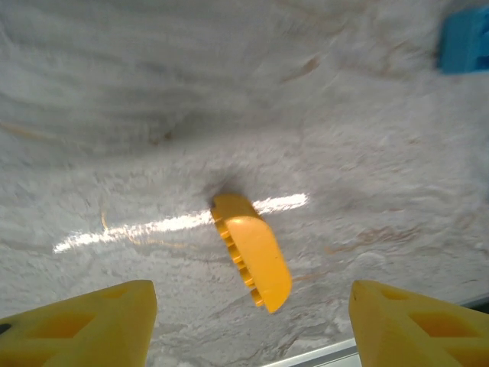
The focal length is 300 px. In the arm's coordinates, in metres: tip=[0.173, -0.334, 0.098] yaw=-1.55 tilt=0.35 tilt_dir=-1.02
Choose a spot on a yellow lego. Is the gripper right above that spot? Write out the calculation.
Yellow lego: at (250, 248)
Going straight down, the gripper lands at: (215, 223)
Gap right in the image ≈ 0.015 m
Gap up in the image ≈ -0.010 m
Image right, in the arm's axes = (cos(yaw), sin(yaw)) = (cos(-1.55), sin(-1.55)) = (0.021, -1.000)
Image up, in the arm's axes = (-sin(yaw), cos(yaw)) = (1.000, 0.021)
Move = gap right × image right + gap up × image up = 0.015 × (0.021, -1.000) + (-0.010) × (1.000, 0.021) = (-0.010, -0.015) m
Target = tip + move = (0.173, -0.334) + (-0.010, -0.015) = (0.163, -0.349) m
Length of the move = √((-0.010)² + (-0.015)²) = 0.018 m
Lined up (within 0.02 m)? 0.018 < 0.02, so yes
